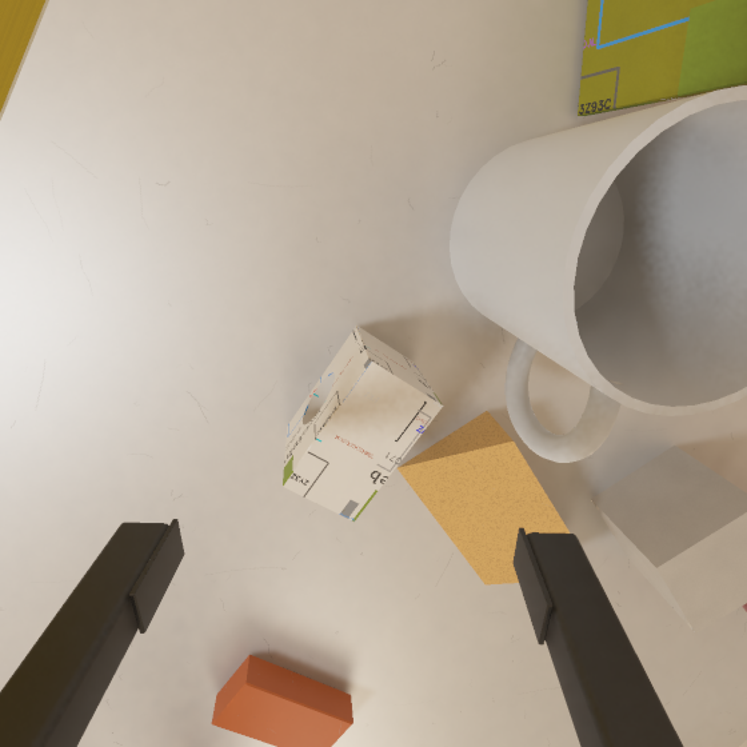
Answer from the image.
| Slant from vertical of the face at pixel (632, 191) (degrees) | 0 |
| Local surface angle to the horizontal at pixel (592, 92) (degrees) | 68 |
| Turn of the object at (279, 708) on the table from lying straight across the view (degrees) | 37 |
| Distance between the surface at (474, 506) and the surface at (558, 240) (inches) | 6.4 |
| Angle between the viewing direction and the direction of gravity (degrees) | 21 |
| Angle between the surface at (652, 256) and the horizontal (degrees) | 90 |
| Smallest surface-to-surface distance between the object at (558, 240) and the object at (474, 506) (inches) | 0.5 |
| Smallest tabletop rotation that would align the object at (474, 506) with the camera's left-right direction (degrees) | 57 |
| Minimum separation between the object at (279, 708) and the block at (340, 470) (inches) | 5.5 |
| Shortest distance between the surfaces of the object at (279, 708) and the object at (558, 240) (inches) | 8.1 |
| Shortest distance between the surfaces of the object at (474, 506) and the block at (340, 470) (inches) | 1.1 |
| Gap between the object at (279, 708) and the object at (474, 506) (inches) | 4.4 |
